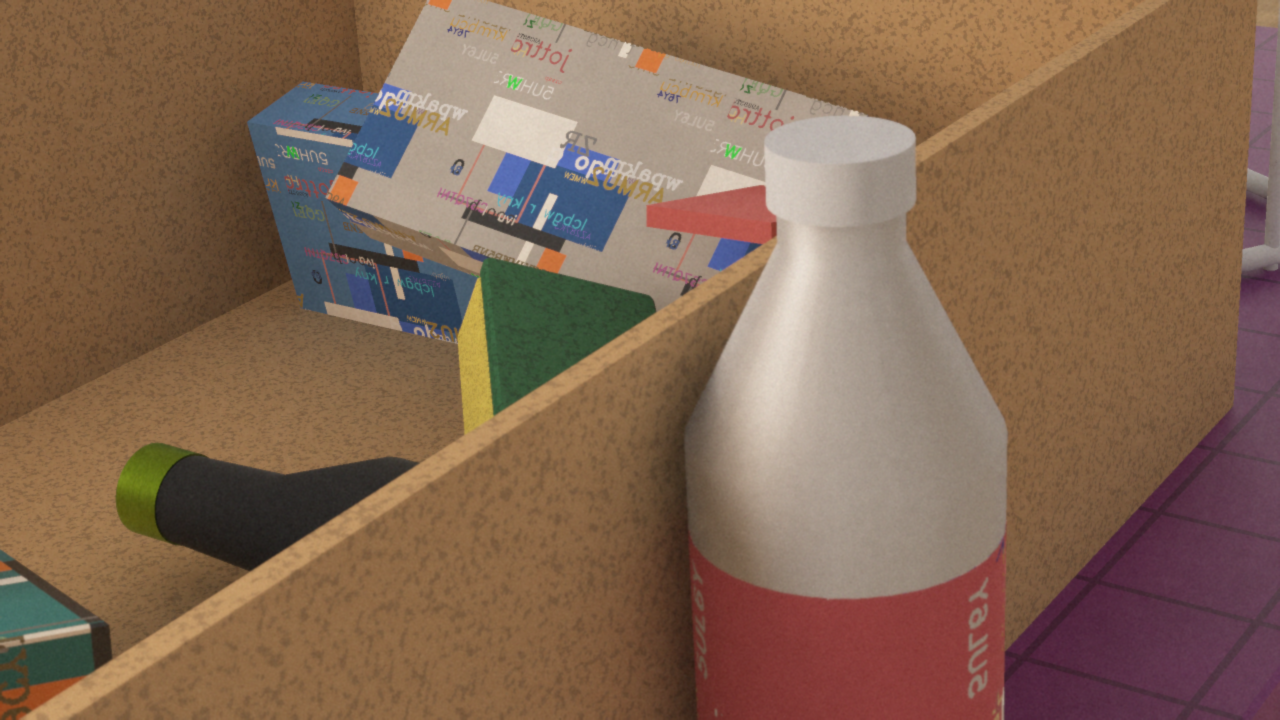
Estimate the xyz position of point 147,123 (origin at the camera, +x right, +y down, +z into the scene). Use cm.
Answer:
(-19.2, -9.2, 88.1)

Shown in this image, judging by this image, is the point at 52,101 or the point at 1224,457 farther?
the point at 52,101

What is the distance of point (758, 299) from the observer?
45.8 centimetres

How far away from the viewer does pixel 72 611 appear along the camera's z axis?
0.499 m

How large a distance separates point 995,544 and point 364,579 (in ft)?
0.456

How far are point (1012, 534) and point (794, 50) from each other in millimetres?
264

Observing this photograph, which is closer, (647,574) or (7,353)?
(647,574)

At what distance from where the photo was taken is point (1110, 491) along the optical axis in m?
0.721

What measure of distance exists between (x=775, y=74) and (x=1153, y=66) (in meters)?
0.208

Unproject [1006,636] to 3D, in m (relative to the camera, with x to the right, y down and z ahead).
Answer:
(0.109, 0.082, 0.669)

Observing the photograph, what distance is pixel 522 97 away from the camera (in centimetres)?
78.1

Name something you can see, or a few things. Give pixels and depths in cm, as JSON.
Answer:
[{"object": "box", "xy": [555, 150], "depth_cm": 76.9}]

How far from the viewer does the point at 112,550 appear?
2.465 feet

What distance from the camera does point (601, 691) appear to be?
0.478 metres

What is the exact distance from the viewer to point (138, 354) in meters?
0.900

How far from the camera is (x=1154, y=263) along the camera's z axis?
0.716 m

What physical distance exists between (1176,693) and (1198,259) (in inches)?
6.73
